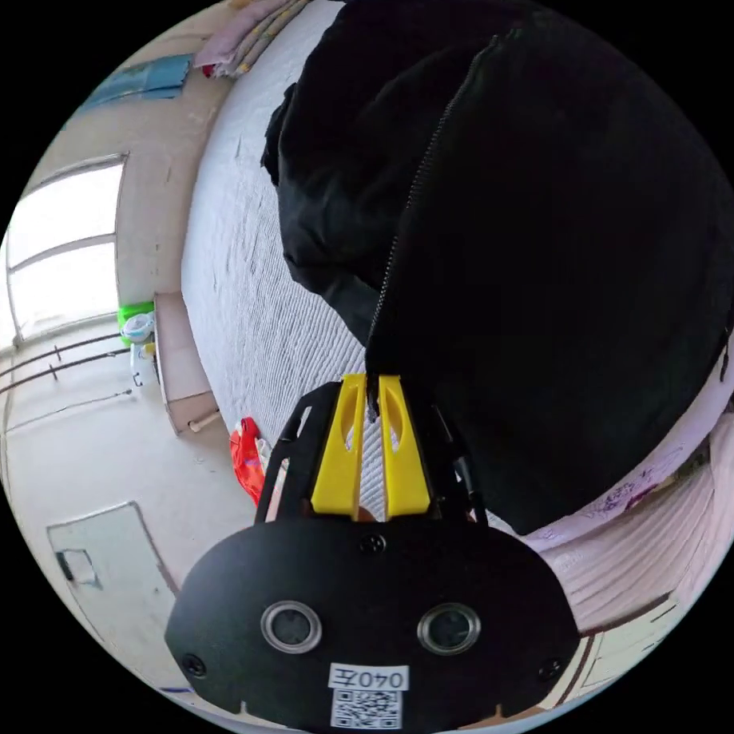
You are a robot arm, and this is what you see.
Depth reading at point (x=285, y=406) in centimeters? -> 40.7
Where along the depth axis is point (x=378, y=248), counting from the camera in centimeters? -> 16.8
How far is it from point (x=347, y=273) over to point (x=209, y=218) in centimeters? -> 96.4
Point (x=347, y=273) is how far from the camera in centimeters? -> 20.9
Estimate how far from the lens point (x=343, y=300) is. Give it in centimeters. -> 23.3
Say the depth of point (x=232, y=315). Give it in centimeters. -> 55.7
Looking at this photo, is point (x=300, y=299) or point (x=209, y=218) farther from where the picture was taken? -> point (x=209, y=218)
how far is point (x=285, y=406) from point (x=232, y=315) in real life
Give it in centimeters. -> 34.3
